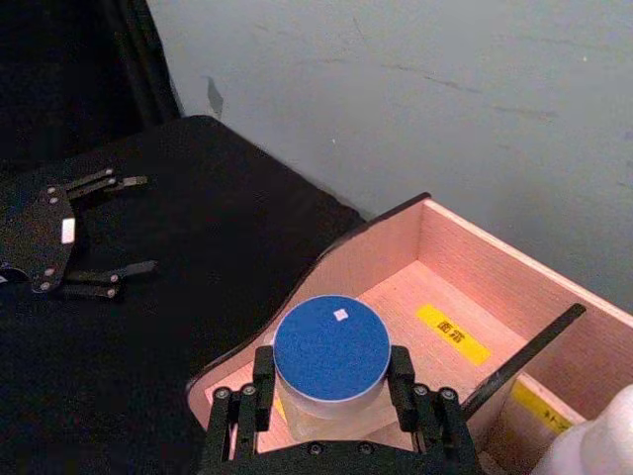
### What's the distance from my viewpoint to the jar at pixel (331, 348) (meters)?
I'd say 0.151 meters.

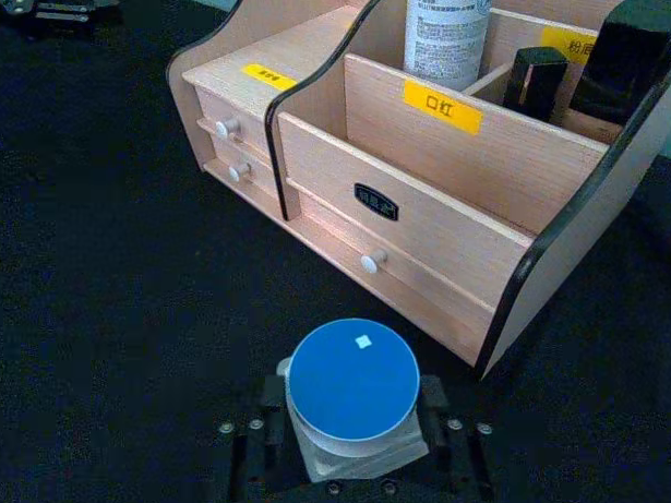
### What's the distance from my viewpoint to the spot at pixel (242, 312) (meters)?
I'd say 0.265 meters.

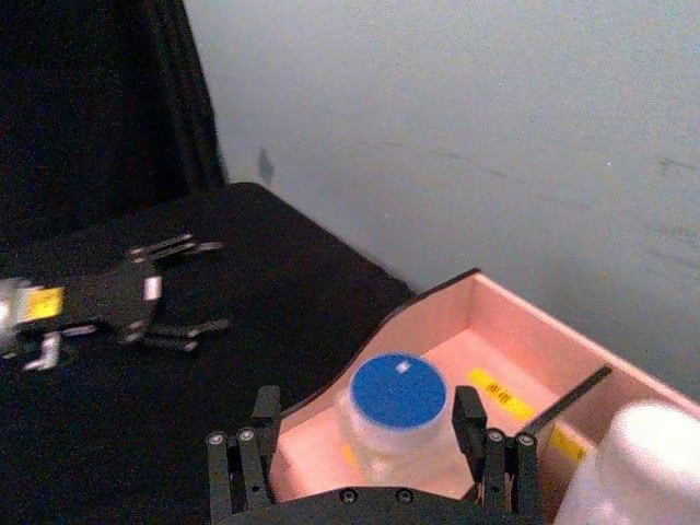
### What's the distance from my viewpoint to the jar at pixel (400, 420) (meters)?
I'd say 0.216 meters.

